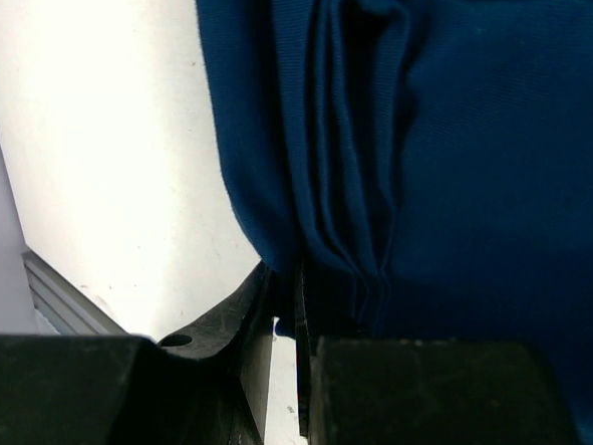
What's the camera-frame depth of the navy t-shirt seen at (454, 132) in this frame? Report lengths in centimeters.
approximately 10 centimeters
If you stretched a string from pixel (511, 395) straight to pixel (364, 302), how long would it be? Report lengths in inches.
approximately 4 inches
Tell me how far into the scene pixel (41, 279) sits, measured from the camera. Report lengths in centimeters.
approximately 43 centimeters
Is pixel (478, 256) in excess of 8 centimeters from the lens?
yes
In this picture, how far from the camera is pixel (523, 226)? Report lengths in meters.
approximately 0.10 meters
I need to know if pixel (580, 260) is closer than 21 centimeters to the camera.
yes
